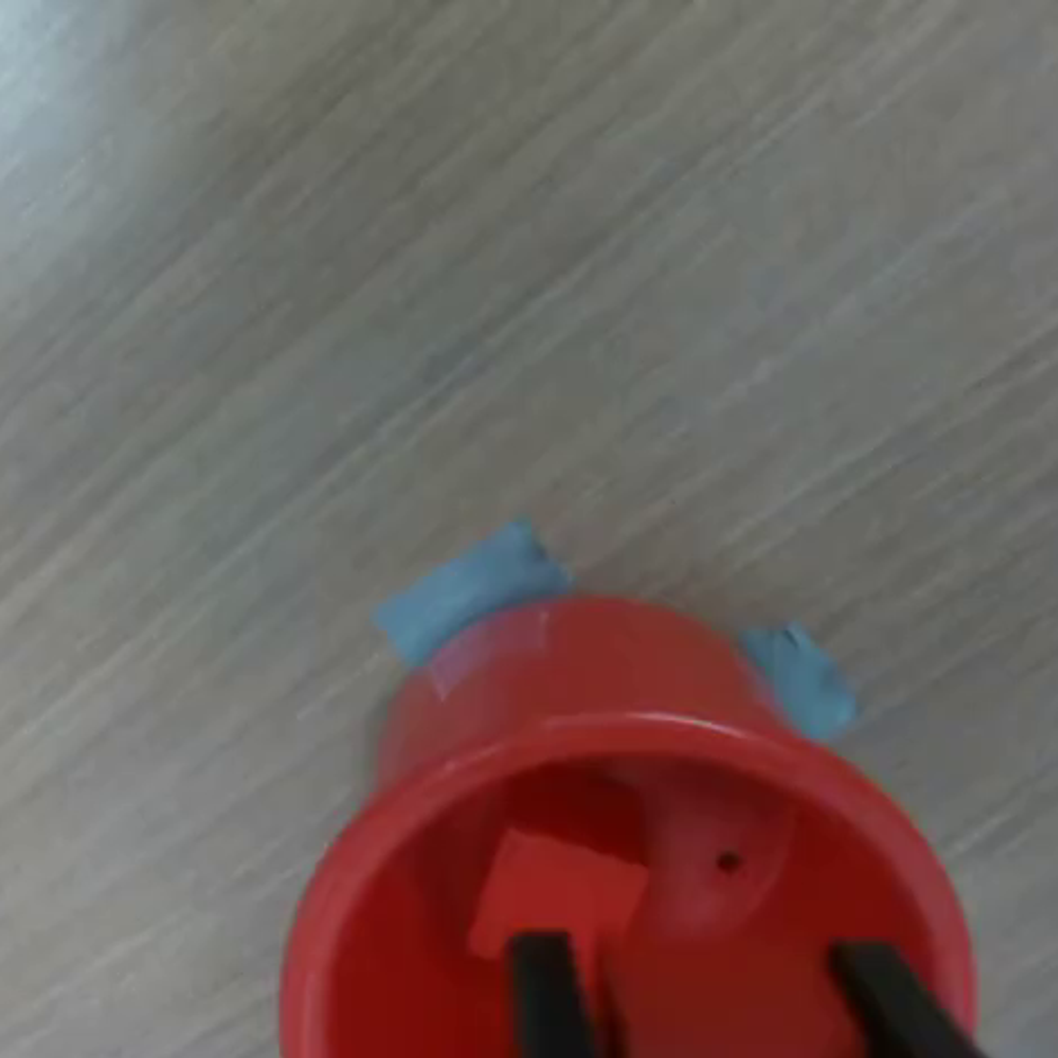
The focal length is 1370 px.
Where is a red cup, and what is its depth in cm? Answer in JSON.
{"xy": [595, 777], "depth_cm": 25.5}
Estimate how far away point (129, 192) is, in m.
0.232
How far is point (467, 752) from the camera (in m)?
0.183
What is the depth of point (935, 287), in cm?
23.3
